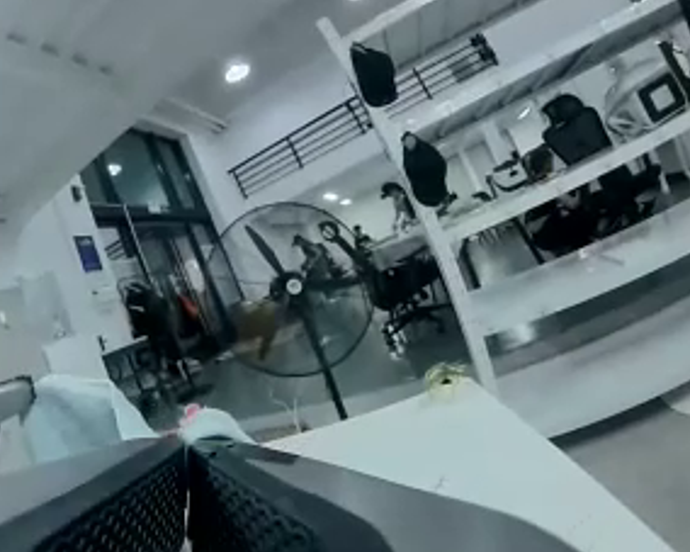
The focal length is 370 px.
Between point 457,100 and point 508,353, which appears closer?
point 457,100

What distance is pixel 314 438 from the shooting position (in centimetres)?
81.0

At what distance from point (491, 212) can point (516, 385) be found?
936 millimetres

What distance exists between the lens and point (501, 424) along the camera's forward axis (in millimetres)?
631

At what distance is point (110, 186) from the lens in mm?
4493

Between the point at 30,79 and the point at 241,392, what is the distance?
2.902 meters

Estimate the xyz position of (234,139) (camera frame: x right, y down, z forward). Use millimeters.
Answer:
(-2270, -3027, 7570)

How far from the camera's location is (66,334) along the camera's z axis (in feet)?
8.396

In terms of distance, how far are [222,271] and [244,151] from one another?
6.786 m

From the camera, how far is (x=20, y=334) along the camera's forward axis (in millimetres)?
2035

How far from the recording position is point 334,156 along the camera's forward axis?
23.649 feet

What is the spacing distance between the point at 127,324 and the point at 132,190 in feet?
8.106

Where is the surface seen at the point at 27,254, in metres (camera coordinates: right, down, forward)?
(-2.977, -0.197, 2.618)

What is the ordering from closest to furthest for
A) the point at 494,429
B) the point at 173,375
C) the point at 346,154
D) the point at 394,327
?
the point at 494,429 < the point at 394,327 < the point at 173,375 < the point at 346,154

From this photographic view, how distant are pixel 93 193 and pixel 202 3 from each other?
3455 millimetres

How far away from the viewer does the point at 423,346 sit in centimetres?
270.2

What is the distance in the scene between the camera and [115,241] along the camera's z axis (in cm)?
429.0

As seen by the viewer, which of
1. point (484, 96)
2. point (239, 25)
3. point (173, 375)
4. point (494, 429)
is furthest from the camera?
point (173, 375)

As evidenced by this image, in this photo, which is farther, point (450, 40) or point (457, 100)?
point (450, 40)

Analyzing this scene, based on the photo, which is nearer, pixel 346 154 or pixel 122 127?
pixel 122 127

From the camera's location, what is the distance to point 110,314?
11.271ft

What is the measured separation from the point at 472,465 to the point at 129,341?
3977mm

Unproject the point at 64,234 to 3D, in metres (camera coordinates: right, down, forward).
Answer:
(-2.959, -0.449, 3.139)
